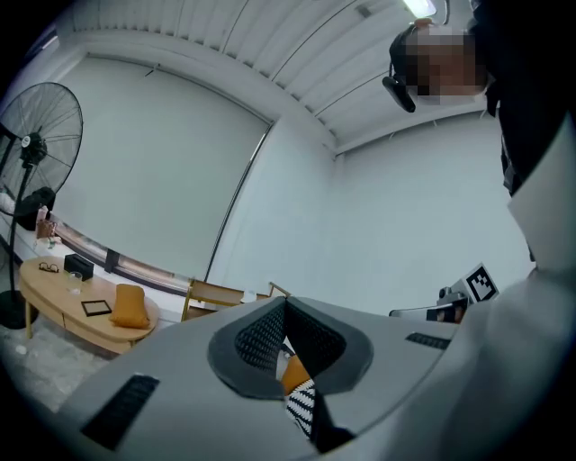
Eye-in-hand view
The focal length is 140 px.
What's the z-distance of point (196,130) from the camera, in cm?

The camera is 98.2 centimeters from point (196,130).

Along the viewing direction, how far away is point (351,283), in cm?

It's roughly 116.3 centimeters from the lens.

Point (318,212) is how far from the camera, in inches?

That's 62.6 inches.

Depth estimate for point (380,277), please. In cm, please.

It's about 98.6 centimeters away.

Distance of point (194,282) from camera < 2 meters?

yes

